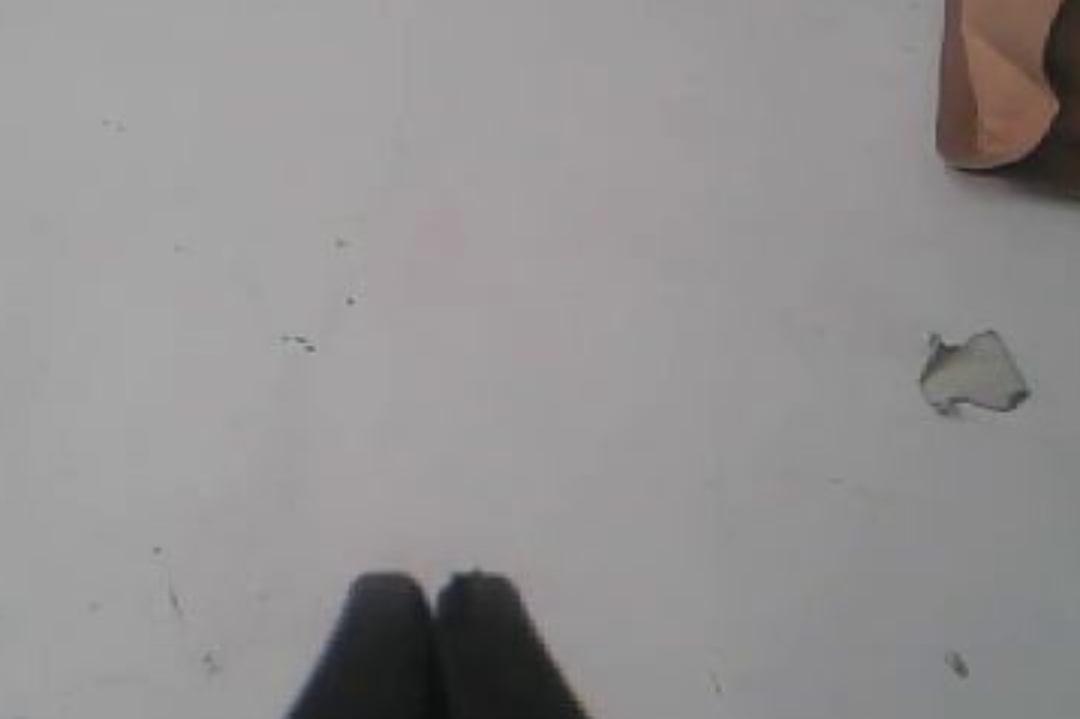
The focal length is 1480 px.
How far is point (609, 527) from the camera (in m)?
0.273
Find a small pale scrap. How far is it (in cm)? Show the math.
Pixel: (973, 371)
Edge pixels: (921, 375), (1020, 370)
Apparent size = sqrt((1020 - 921)**2 + (375 - 370)**2) = 99 px
Actual size ~ 1.9 cm
Depth = focal length * actual size / apparent size = 1480 * 1.9 / 99 = 28.4 cm
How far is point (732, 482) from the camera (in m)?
0.279
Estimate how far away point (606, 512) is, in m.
0.276
